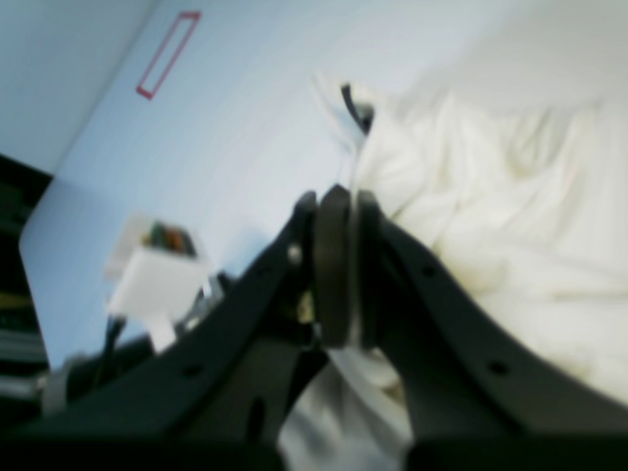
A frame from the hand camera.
Which one is closer up, point 585,87 or point 134,145? Reply in plain English. point 585,87
Which sits further from the lens, point 555,377 or point 227,249? Reply in plain English. Point 227,249, I'd say.
At what distance from the camera does point 361,74 appear? Reply in plain English. It's about 350 mm away.
Does the camera see point 99,88 from a shorter distance than point 173,213? (Y/N) N
Can you measure point 173,213 to point 585,87? Reply in plain English. They're about 427 mm apart.
